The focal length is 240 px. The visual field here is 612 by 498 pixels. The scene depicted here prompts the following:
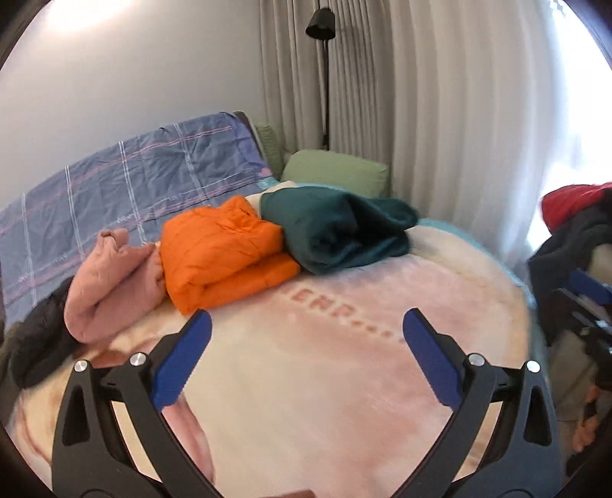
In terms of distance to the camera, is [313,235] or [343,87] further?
[343,87]

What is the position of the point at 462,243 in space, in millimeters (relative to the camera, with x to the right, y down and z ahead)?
(343, -6, 429)

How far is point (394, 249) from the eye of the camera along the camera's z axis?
416 millimetres

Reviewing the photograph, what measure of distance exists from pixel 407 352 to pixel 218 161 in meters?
1.086

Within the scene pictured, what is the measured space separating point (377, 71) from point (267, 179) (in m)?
0.742

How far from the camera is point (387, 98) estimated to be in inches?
33.42

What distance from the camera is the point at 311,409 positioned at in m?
0.208

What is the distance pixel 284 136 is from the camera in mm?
1403

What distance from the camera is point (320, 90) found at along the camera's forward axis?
1085 millimetres

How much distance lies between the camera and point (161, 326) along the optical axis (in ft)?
1.031

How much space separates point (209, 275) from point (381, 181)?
2.584 ft

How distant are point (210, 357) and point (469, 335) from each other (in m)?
0.355

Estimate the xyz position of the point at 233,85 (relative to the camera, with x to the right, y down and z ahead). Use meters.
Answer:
(-0.459, -1.021, 1.181)

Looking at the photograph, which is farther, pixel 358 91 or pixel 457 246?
pixel 358 91

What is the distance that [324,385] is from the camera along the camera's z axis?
0.231m

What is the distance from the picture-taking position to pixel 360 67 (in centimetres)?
83.3

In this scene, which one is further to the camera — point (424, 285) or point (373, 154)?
point (373, 154)
